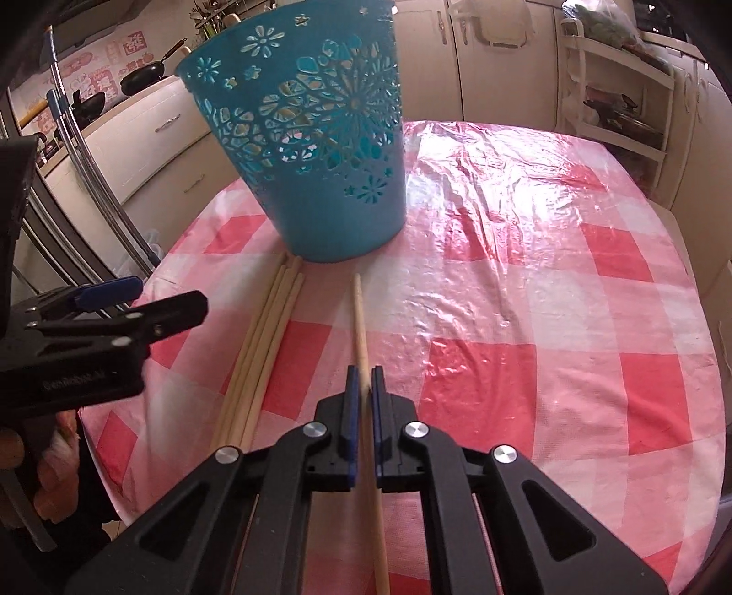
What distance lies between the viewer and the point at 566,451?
0.087 meters

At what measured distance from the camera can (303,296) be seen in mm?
177

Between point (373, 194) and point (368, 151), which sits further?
point (373, 194)

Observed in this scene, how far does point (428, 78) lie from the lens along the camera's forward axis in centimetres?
75.9

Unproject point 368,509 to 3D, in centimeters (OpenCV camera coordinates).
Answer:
(0.1, 8.4, 9.5)

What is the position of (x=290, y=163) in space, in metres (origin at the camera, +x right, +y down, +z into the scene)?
(-0.038, -0.073, 0.127)

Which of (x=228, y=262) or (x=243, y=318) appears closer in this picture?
(x=243, y=318)

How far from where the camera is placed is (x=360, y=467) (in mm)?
107

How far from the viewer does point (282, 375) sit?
145mm

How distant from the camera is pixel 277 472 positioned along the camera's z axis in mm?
60

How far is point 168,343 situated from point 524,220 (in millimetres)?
284

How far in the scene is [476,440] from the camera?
10.3cm

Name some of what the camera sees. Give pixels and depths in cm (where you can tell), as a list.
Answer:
- teal perforated basket [311, 151]: 12.3 cm
- frying pan [147, 73]
- white rack [613, 92]
- red-and-white checked tablecloth [526, 293]: 14.2 cm

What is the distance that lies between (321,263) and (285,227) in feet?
0.117

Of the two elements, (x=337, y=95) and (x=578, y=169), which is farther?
(x=578, y=169)

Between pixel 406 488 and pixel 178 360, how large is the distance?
0.570 ft

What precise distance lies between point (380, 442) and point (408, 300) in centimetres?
9.4

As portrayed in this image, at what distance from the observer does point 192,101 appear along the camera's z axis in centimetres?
82.1
